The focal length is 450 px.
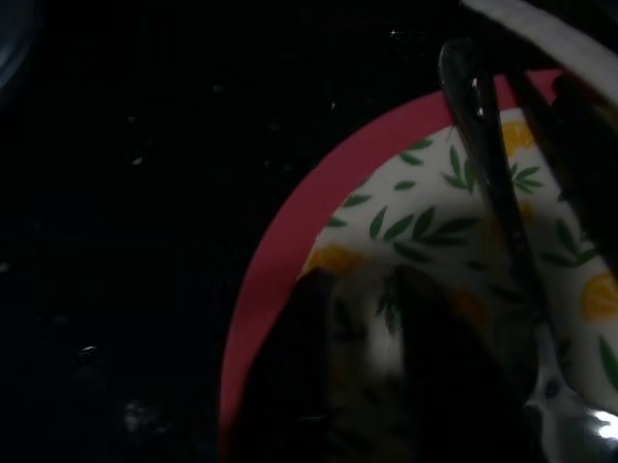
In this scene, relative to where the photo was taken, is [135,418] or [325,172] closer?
[135,418]

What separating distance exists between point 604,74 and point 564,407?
0.382ft

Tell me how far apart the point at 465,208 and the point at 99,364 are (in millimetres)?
129

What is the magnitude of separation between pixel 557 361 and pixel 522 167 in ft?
0.221

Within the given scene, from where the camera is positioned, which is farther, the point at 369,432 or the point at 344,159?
the point at 344,159

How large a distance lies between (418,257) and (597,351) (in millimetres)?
54

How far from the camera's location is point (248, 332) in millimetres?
127

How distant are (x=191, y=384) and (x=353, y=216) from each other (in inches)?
2.87

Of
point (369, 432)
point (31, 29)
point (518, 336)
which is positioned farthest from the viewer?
point (31, 29)

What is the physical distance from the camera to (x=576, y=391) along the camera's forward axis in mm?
110

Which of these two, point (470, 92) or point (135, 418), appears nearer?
point (135, 418)

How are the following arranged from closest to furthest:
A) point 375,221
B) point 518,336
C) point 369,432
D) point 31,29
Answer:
point 369,432 < point 518,336 < point 375,221 < point 31,29

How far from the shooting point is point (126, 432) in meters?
0.133

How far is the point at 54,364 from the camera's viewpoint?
5.82 inches

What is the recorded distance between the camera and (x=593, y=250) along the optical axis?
0.428 feet

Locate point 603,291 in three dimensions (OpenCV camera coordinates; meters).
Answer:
(0.082, 0.017, 0.123)

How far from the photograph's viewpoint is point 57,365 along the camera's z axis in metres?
0.147

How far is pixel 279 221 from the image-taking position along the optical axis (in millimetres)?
146

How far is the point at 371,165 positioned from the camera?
0.156 meters

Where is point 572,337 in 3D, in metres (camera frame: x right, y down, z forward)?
(0.071, 0.028, 0.118)

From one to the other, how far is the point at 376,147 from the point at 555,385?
0.302 ft

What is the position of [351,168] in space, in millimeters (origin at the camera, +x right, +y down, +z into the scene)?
(15, -22, 156)

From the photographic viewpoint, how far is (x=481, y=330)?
0.127 meters
